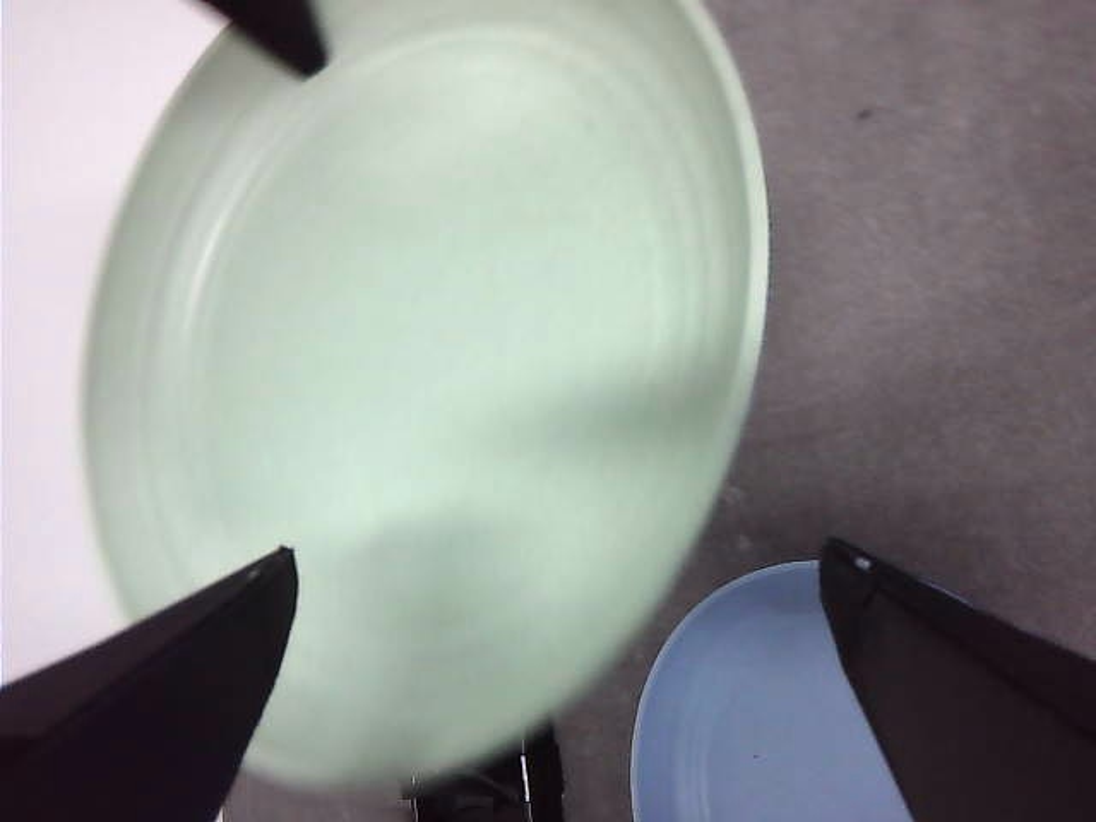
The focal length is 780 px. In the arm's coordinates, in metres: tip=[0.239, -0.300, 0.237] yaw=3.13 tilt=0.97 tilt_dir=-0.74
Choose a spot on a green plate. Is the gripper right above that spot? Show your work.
Green plate: pixel (432, 307)
Going straight down, the gripper lands at: (1024, 577)
Offset right in the image ≈ -0.076 m
Offset up in the image ≈ 0.074 m
Image right, in the arm's axes = (cos(yaw), sin(yaw)) = (cos(3.13), sin(3.13)) = (-1.000, 0.012)
Image up, in the arm's axes = (-sin(yaw), cos(yaw)) = (-0.012, -1.000)
Move = offset right × image right + offset up × image up = -0.076 × (-1.000, 0.012) + 0.074 × (-0.012, -1.000) = (0.075, -0.075) m
Goal = tip + move = (0.239, -0.300) + (0.075, -0.075) = (0.314, -0.375) m
Length of the move = √(0.075² + (-0.075)²) = 0.106 m
Lined up (within 0.02 m)? 0.106 ≥ 0.02, so no
